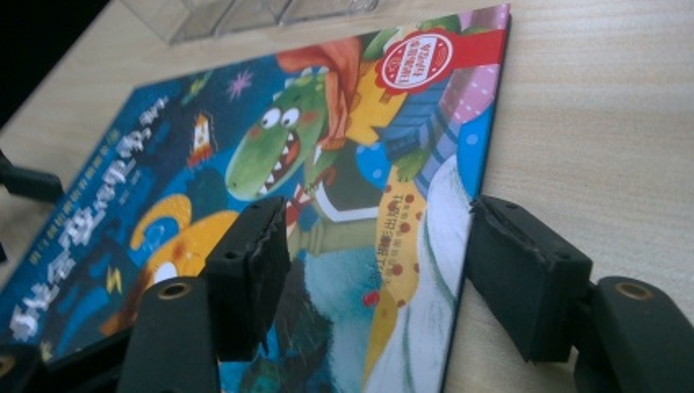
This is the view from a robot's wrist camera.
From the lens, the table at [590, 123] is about 117 millimetres away.
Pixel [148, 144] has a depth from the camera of 237 millimetres.
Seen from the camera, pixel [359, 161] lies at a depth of 137 millimetres.
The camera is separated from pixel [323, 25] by 222 millimetres.
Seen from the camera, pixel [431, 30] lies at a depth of 165 millimetres.
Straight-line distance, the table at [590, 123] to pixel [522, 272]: 76 millimetres.
